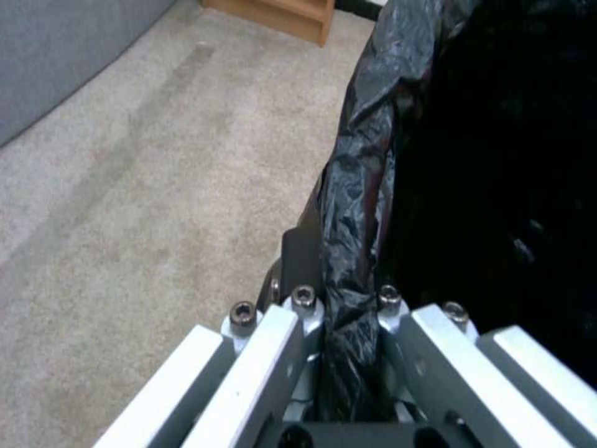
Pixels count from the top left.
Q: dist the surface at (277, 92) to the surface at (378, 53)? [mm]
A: 668
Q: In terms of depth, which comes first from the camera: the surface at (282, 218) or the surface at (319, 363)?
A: surface at (319, 363)
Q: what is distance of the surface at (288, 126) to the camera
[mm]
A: 684
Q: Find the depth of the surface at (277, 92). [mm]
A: 756
